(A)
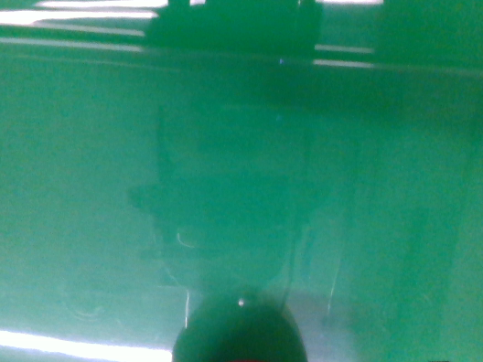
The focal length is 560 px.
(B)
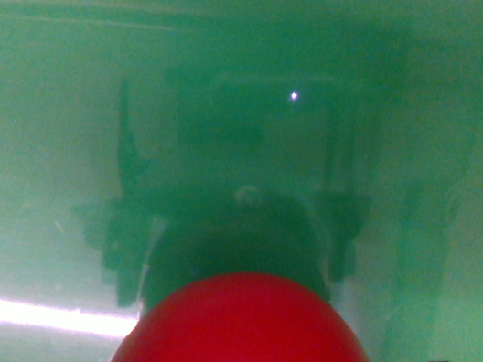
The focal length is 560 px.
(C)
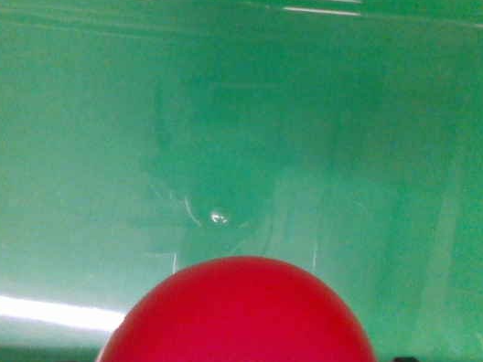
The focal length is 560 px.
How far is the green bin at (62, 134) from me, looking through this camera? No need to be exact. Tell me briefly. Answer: 30 cm, roughly.
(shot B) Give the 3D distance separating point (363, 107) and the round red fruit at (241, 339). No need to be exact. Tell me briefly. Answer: The distance is about 8 cm.
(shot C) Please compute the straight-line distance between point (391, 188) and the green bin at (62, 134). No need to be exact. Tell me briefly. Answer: They're about 18 cm apart.
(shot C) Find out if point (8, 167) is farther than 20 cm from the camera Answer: Yes.
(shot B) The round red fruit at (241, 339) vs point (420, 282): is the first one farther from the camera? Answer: No.
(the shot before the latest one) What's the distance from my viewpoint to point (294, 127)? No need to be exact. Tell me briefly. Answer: I'd estimate 17 cm.
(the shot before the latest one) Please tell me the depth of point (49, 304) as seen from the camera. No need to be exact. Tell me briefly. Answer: It's 18 cm away.
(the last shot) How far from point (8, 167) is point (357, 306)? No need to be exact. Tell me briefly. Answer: Just about 21 cm.
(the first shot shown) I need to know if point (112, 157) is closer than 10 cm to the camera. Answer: No.
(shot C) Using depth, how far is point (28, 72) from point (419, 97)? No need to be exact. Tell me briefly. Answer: Close to 21 cm.
